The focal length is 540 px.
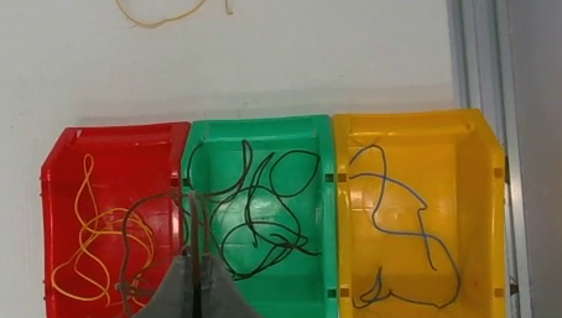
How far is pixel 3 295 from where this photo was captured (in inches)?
19.51

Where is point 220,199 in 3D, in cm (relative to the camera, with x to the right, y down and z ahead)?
(-5.7, 3.8, 49.3)

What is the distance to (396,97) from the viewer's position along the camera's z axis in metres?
0.50

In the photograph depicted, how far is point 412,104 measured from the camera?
19.78 inches

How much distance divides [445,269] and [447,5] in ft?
0.76

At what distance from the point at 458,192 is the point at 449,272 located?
7.0cm

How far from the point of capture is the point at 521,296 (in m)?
0.53

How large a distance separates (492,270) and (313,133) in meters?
0.17

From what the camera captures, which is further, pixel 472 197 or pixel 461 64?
pixel 461 64

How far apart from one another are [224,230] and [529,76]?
30.2cm

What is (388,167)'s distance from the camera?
1.612 feet

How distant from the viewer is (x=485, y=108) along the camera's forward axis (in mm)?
508

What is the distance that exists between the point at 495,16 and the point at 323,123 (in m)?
0.19

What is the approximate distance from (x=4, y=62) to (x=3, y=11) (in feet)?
0.17

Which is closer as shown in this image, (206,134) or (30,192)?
(206,134)

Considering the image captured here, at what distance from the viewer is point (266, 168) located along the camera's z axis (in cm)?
49.3

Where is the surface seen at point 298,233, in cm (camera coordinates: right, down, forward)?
(1.4, 6.8, 48.9)

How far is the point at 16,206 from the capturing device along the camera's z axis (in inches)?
19.77

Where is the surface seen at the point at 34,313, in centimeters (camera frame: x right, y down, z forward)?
(-24.6, 15.4, 49.4)

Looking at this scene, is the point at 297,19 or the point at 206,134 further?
the point at 297,19

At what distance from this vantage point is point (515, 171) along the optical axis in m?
0.53
